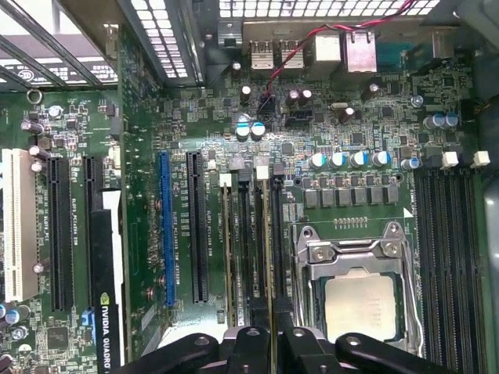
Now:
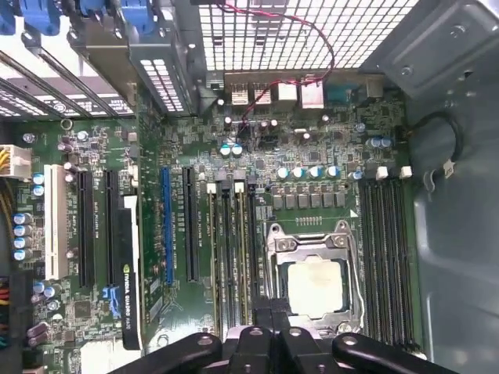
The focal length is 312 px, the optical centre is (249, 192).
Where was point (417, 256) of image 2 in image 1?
[490, 268]
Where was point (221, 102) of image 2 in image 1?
[237, 66]
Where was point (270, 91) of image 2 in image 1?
[303, 50]
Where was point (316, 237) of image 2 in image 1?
[361, 244]
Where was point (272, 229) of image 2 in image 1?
[303, 233]
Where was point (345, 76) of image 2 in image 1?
[402, 30]
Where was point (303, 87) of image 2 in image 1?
[349, 43]
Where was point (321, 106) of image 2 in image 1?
[373, 69]
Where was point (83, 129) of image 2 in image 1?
[56, 103]
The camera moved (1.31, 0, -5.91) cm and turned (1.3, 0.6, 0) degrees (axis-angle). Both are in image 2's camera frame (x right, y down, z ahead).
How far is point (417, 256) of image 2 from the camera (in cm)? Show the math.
Same point in image 1: (490, 268)
Lens distortion: small
Corrected for the turn = (490, 268) rotated by (-1.3, -0.6, 0) degrees = (486, 275)
Parallax in x = 486 - 417 = 69 px
Pixels from centre = 486 - 249 = 237 px
Depth = (focal length * move right - pixels from centre * move ahead) / parallax = (312 * 1.31 - 237 * (-5.91)) / 69 = (408.72 - (-1400.67)) / 69 = 1809.39 / 69 = 26.2 cm
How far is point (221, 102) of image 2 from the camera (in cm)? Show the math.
Same point in image 1: (237, 66)
Lens distortion: small
Corrected for the turn = (237, 66) rotated by (-1.3, -0.6, 0) degrees = (234, 74)
Parallax in y = 74 - 102 = -28 px
Pixels from centre = 74 - 192 = -118 px
Depth = (focal length * move down - pixels from centre * move ahead) / parallax = (312 * 0 - (-118) * (-5.91)) / (-28) = (0 - 697.38) / (-28) = -697.38 / (-28) = 24.9 cm
